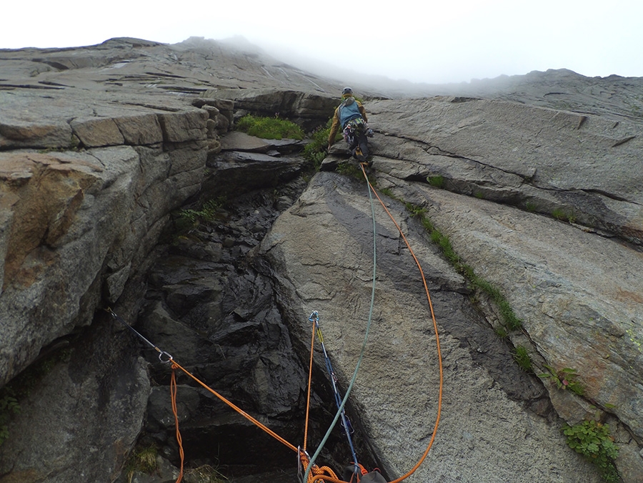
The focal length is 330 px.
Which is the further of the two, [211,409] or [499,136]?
[499,136]

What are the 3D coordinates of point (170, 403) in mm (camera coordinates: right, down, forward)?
(-2435, 2614, 5320)

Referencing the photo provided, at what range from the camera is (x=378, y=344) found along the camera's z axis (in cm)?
548

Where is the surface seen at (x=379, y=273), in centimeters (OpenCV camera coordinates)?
(118, 65, 668)

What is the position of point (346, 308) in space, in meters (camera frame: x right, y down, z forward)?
(0.47, 1.22, 6.07)

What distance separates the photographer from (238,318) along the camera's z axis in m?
6.67

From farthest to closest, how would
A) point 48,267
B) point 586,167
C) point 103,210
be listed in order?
point 586,167, point 103,210, point 48,267

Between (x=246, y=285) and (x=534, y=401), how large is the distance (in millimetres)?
5563

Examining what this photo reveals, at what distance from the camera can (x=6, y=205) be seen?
3412 millimetres

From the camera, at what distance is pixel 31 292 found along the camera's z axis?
3.73m

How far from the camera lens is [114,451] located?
464 centimetres

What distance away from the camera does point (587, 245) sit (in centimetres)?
668

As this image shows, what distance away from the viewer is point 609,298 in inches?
207

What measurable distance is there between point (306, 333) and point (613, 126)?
31.1ft

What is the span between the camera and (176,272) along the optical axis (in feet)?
24.0

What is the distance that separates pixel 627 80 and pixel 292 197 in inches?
1028

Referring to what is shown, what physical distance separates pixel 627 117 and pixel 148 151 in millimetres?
19743

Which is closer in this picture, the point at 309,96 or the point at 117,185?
the point at 117,185

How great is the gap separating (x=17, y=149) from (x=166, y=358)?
388cm

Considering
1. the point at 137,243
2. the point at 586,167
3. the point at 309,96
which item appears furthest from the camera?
the point at 309,96

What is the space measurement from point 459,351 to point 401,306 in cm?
119

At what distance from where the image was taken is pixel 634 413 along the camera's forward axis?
14.0 ft

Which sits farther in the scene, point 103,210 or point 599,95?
point 599,95
